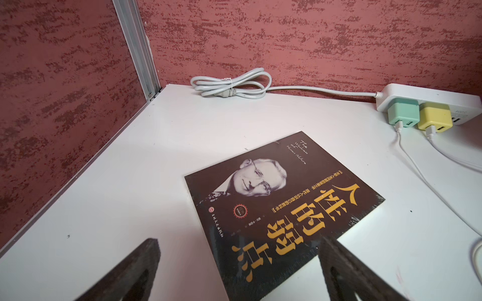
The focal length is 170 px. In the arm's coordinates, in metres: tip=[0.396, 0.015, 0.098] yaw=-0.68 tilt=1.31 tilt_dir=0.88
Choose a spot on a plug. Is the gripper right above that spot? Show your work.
Plug: at (404, 111)
Where the gripper would land: (235, 281)
Offset right in the picture ≈ 0.319 m
Offset up in the picture ≈ 0.251 m
Picture right, in the arm's axes = (cos(yaw), sin(yaw)) = (cos(-0.68), sin(-0.68)) = (0.778, -0.629)
Picture up, in the arm's axes = (-sin(yaw), cos(yaw)) = (0.629, 0.778)
Move = offset right × picture right + offset up × picture up = 0.319 × (0.778, -0.629) + 0.251 × (0.629, 0.778) = (0.406, -0.005) m
Target = tip + move = (0.396, 0.015) + (0.406, -0.005) = (0.802, 0.010) m
Length of the move = √(0.406² + (-0.005)²) = 0.406 m
Lined up (within 0.02 m)? 0.406 ≥ 0.02, so no
